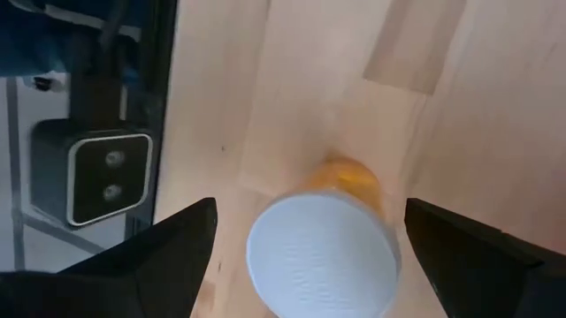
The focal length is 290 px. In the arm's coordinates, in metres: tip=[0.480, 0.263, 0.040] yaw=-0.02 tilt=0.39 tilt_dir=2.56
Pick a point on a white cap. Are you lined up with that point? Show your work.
White cap: pixel (323, 259)
Where the gripper would land: (314, 208)
Error right in the picture ≈ 0.009 m
Error up in the picture ≈ -0.006 m
Picture right, in the arm's axes = (cos(yaw), sin(yaw)) = (cos(-0.02), sin(-0.02)) = (1.000, -0.020)
Picture up, in the arm's axes = (-sin(yaw), cos(yaw)) = (0.020, 1.000)
Move = error right × picture right + error up × picture up = 0.009 × (1.000, -0.020) + (-0.006) × (0.020, 1.000) = (0.009, -0.006) m
New position = tip + move = (0.480, 0.263) + (0.009, -0.006) = (0.489, 0.257) m
Distance to move = √(0.009² + (-0.006)²) = 0.011 m
Lined up (within 0.02 m)? 0.011 < 0.02, so yes
